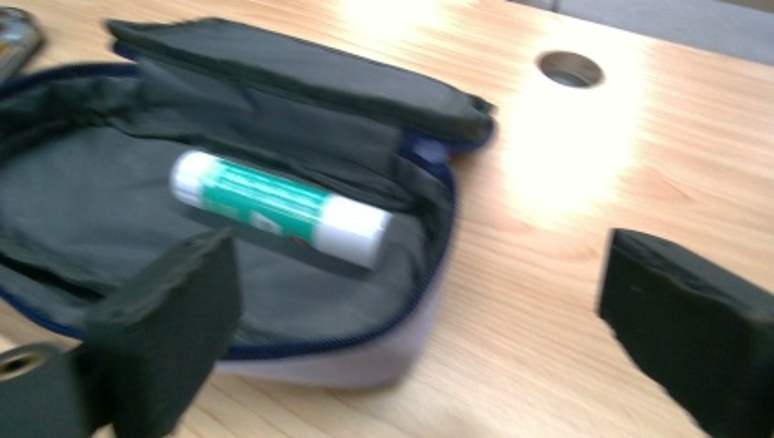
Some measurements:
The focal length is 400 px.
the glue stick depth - 17 cm.
